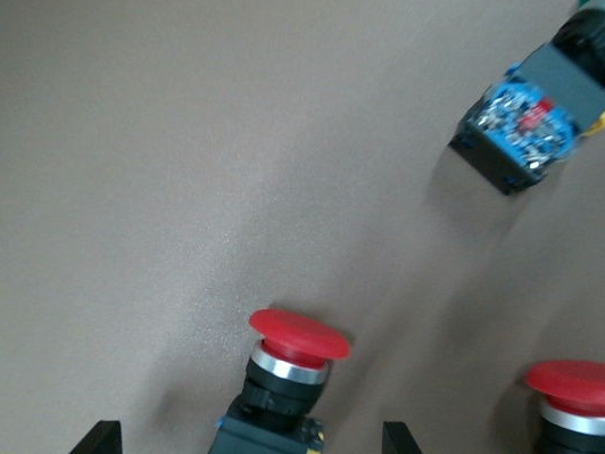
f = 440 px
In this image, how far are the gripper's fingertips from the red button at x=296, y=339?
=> 1.6 inches.
